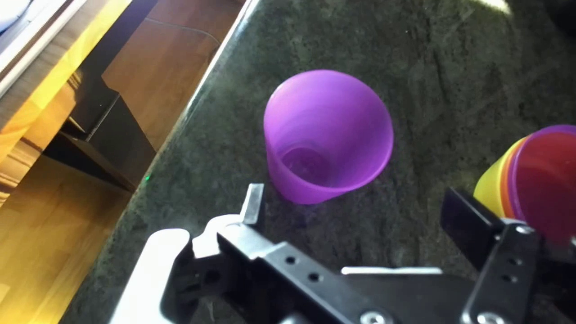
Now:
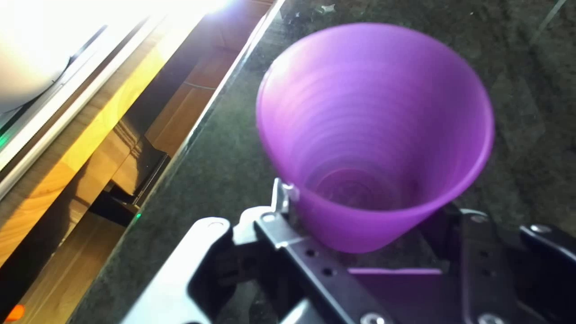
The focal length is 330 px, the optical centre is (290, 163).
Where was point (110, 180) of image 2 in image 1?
[66, 120]
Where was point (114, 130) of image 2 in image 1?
[76, 70]
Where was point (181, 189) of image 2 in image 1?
[190, 148]
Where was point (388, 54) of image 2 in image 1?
[356, 87]
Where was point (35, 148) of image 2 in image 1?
[2, 85]
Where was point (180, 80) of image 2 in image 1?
[137, 22]
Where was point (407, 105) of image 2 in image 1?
[361, 117]
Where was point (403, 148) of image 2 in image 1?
[353, 139]
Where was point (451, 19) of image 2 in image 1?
[392, 33]
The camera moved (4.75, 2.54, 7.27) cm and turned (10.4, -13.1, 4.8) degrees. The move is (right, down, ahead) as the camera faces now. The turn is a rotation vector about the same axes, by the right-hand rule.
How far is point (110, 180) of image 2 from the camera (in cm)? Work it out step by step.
Match in image 1: (66, 120)
Lens distortion: small
Without the rotation = (66, 120) rotated by (-10.4, 13.1, -4.8) degrees = (163, 196)
Shift in x = 163 - 110 = 53 px
Pixels from centre = 163 - 290 = -127 px
Depth = (focal length × move right - pixels from centre × move ahead) / shift = (330 × 4.75 - (-127) × 7.27) / 53 = (1567.5 - (-923.29)) / 53 = 2490.79 / 53 = 47.0 cm
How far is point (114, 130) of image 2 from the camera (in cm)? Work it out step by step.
Match in image 1: (76, 70)
Lens distortion: small
Without the rotation = (76, 70) rotated by (-10.4, 13.1, -4.8) degrees = (171, 151)
Shift in x = 171 - 114 = 57 px
Pixels from centre = 171 - 290 = -119 px
Depth = (focal length × move right - pixels from centre × move ahead) / shift = (330 × 4.75 - (-119) × 7.27) / 57 = (1567.5 - (-865.13)) / 57 = 2432.63 / 57 = 42.7 cm
